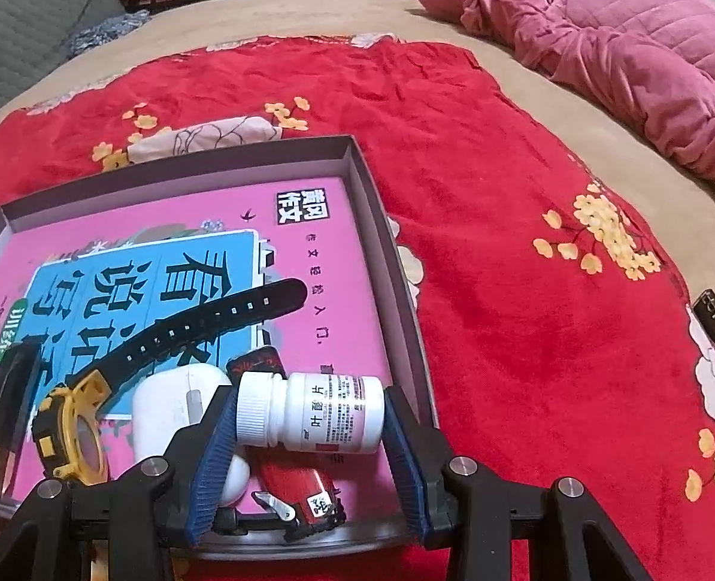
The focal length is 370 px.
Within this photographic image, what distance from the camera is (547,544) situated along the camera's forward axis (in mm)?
59

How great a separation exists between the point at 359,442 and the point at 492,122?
339 mm

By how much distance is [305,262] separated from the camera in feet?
0.64

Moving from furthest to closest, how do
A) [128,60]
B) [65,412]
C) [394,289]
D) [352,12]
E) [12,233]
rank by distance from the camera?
[352,12] → [128,60] → [12,233] → [394,289] → [65,412]

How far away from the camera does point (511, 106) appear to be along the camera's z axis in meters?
0.39

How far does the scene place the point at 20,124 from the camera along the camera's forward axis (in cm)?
36.5

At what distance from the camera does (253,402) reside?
10.3 cm

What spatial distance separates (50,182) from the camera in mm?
248

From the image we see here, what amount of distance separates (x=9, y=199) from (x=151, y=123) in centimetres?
16.7

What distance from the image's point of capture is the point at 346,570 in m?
0.11

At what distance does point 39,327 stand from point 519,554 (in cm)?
27.2

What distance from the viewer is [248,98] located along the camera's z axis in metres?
0.35

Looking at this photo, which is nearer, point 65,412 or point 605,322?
point 65,412

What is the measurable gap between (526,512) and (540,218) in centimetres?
21.8

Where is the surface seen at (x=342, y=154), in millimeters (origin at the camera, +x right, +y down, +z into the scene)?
(-8, -91, 237)

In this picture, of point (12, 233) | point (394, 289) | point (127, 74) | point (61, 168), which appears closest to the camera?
point (394, 289)

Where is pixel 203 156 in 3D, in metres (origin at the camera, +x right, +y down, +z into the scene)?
(-0.102, -0.092, 0.222)

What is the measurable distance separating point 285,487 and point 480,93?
434mm

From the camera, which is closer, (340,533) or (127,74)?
(340,533)

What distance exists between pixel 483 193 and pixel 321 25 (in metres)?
0.64

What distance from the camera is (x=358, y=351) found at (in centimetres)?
16.0

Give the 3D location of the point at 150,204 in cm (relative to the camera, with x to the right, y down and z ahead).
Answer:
(-14.5, -6.3, 22.8)
